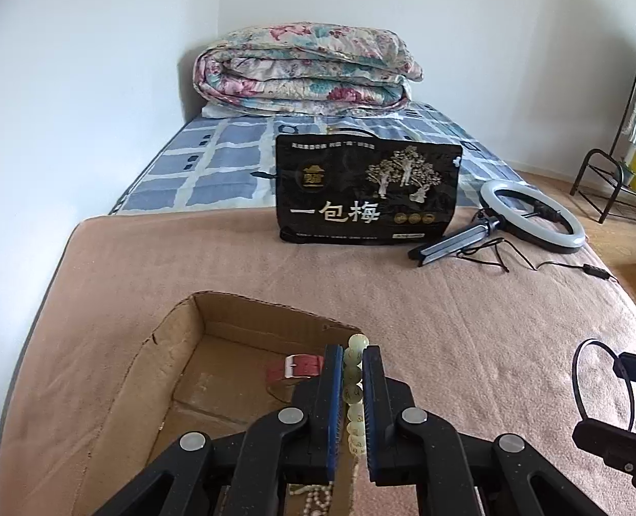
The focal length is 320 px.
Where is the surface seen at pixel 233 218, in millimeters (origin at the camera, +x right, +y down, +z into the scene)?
(-127, -60, 462)

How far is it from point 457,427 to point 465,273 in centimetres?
22.6

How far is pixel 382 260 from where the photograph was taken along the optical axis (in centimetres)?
41.3

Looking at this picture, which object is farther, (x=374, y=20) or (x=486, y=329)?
(x=374, y=20)

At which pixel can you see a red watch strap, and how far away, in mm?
(298, 367), 220 mm

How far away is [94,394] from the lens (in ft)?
0.777

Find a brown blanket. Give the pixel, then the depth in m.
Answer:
(257, 279), 0.376 m

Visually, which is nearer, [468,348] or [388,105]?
[468,348]

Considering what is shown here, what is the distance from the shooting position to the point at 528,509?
0.119 ft

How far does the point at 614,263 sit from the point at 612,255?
0.254 ft

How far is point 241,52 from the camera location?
792 mm

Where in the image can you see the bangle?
(602, 386)

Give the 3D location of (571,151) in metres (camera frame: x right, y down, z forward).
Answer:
(1.690, -0.764, 1.544)

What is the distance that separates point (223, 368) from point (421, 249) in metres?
0.279

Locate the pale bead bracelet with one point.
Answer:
[355, 402]

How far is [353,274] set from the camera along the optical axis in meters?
0.389

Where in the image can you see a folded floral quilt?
[305,72]

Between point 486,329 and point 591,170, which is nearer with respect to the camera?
point 486,329

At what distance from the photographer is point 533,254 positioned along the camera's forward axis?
1.464ft

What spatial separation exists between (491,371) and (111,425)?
0.356 m

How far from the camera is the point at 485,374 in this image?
0.281 m

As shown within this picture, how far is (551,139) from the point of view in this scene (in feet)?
4.953
